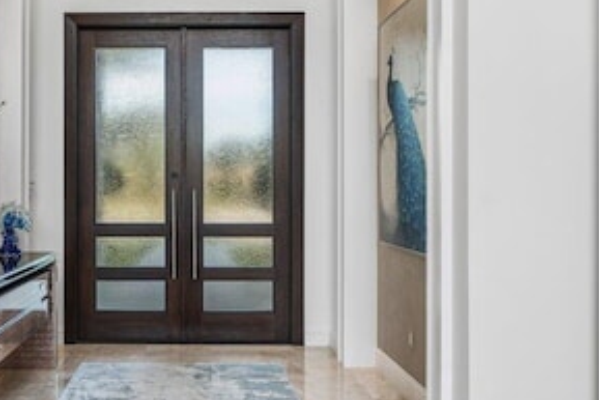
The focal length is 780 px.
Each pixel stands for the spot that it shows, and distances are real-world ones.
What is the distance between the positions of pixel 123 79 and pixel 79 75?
1.08 feet

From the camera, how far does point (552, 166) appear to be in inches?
110

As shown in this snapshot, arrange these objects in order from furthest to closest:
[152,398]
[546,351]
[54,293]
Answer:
[54,293] > [152,398] > [546,351]

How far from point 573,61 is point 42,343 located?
3.66 m

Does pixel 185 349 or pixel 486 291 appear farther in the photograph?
pixel 185 349

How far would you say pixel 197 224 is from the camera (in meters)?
5.81

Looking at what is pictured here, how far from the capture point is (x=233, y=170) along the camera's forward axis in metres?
5.87

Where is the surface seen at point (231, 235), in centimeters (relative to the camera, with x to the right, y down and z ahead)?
(-53, 27, 588)

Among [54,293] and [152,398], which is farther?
[54,293]

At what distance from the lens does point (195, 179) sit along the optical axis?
581 centimetres

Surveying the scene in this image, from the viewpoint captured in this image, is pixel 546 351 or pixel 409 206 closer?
pixel 546 351

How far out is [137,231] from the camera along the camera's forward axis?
5.77 metres

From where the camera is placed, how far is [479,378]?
298 centimetres

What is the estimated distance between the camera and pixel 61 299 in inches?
219

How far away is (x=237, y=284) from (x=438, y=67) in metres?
3.10

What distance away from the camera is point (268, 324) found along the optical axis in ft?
19.5

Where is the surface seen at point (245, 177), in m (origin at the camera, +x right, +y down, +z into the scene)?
(-0.42, -0.17, 5.89)

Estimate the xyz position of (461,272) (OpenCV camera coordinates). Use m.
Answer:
(0.60, 0.27, 3.07)

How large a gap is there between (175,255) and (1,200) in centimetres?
136

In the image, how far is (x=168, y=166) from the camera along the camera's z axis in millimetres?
5775

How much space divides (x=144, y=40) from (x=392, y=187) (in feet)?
7.34

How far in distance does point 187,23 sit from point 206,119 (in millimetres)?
727

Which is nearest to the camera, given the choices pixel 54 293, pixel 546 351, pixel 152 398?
pixel 546 351
